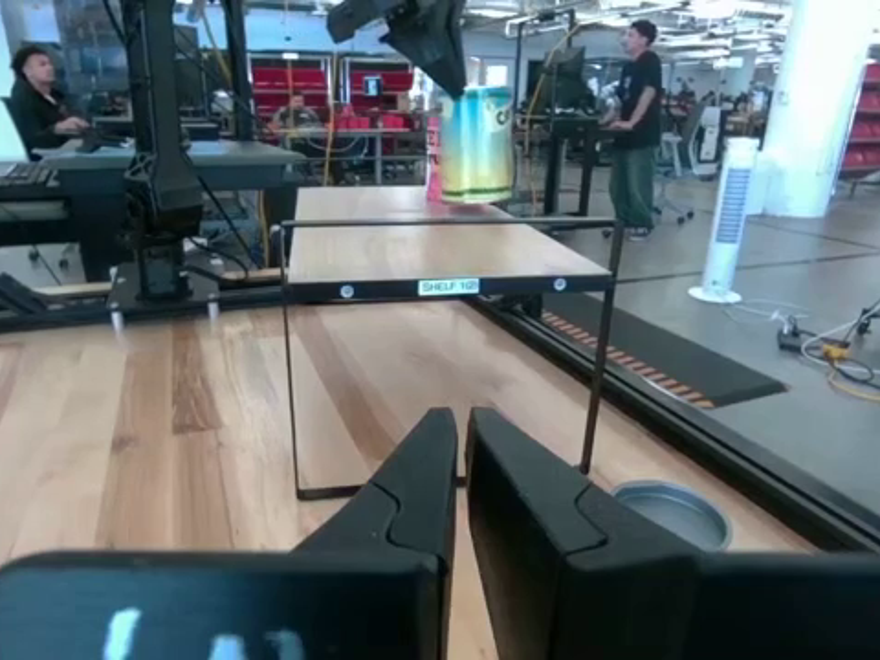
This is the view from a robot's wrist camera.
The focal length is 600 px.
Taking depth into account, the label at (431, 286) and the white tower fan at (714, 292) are three hundred thirty-two centimetres apart.
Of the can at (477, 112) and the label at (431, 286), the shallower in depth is the label.
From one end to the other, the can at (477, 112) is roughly ten centimetres.
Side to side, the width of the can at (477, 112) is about six centimetres.
